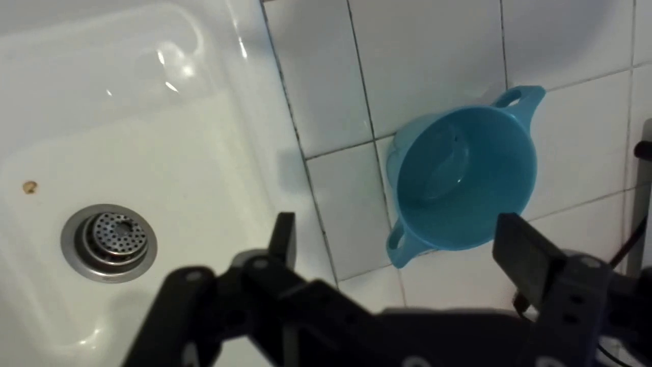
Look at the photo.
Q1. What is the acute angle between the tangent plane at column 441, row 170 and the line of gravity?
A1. 85°.

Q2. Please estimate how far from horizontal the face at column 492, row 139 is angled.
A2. 79°.

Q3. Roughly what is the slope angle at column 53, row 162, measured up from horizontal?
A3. 3°.

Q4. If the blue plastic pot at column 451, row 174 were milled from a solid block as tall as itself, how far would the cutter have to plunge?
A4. 2.4 inches.

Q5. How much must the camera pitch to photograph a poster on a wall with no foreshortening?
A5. 69°.

